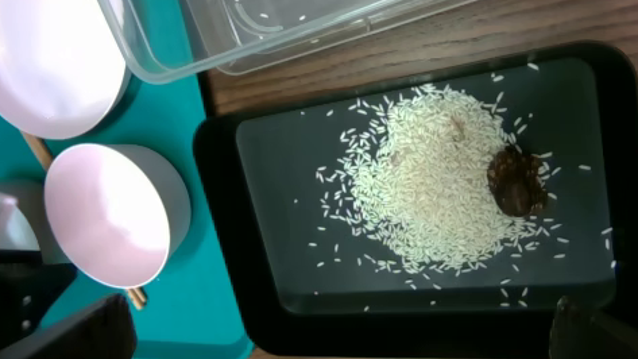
Need the farther of pixel (7, 103) and pixel (435, 294) from the camera.
Comparing how far pixel (7, 103) and pixel (435, 294) are from the camera, the farther is pixel (7, 103).
From this vantage point, how far off is pixel (573, 178)?
In camera coordinates, pixel (573, 178) has a depth of 264 mm.
What is the distance between pixel (171, 60) and pixel (99, 258), measured point to point?
The Euclidean distance from pixel (171, 60) to pixel (99, 258) measures 181 mm.
